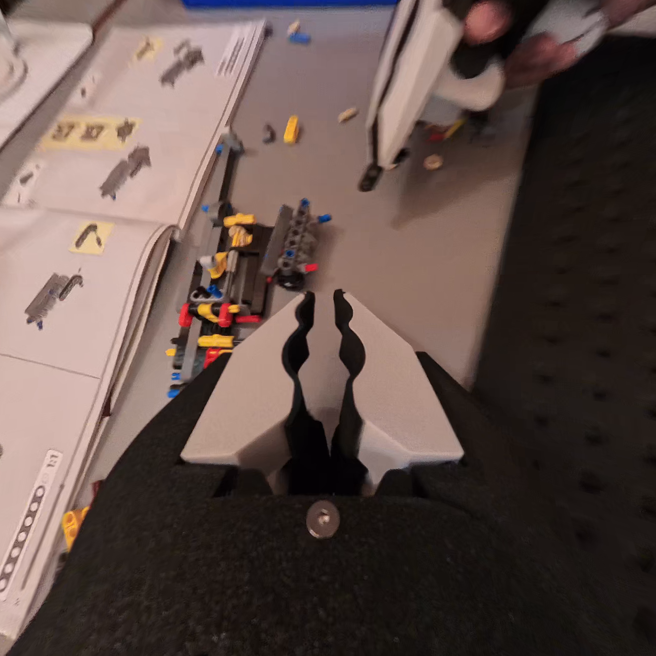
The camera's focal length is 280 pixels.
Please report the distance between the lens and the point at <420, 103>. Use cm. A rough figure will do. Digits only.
14
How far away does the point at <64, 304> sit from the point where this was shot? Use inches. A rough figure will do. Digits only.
8
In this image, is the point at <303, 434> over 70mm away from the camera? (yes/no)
yes
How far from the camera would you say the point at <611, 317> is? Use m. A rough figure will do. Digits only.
0.14
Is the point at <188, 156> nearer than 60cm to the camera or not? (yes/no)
yes
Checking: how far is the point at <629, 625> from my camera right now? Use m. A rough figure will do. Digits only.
0.11
